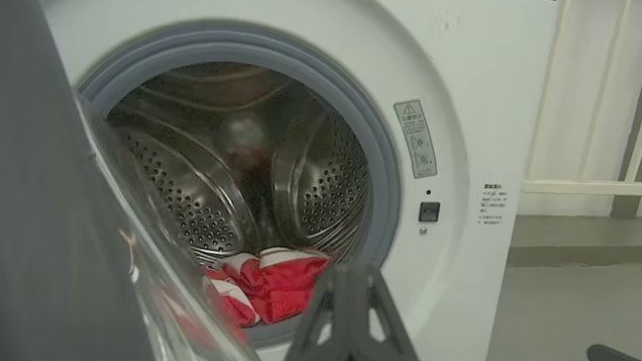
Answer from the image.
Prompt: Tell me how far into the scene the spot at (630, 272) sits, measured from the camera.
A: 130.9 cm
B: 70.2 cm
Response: A: 130.9 cm

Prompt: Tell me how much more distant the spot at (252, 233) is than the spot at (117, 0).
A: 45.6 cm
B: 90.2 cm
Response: A: 45.6 cm

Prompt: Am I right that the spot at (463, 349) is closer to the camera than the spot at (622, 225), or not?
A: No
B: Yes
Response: B: Yes

